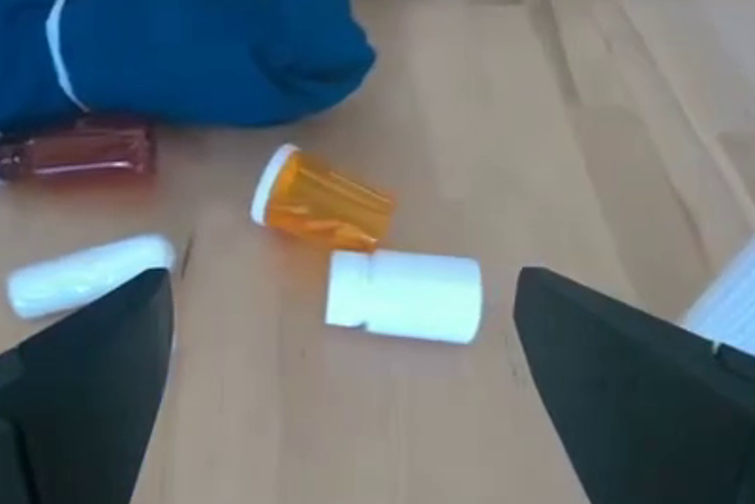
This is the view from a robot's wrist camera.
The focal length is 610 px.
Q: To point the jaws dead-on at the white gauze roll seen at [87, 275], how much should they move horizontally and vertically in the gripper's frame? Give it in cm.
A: left: 11.4 cm / down: 8.2 cm
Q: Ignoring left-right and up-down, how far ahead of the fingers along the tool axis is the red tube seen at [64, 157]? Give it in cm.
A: 23.0 cm
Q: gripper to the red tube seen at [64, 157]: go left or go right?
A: left
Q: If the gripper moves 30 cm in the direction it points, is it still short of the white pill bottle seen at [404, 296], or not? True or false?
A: false
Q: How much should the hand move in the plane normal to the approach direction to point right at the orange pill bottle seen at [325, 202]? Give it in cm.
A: right: 0.4 cm / down: 5.7 cm
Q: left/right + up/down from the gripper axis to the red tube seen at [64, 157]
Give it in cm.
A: left: 14.1 cm / down: 4.0 cm
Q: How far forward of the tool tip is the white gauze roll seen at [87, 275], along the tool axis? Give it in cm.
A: 16.9 cm
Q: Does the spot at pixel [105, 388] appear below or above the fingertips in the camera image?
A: below
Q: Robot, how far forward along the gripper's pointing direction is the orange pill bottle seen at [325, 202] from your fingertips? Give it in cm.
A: 20.6 cm
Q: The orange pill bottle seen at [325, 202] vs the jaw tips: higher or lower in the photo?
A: higher
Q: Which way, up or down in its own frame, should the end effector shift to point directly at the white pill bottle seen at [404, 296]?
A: down
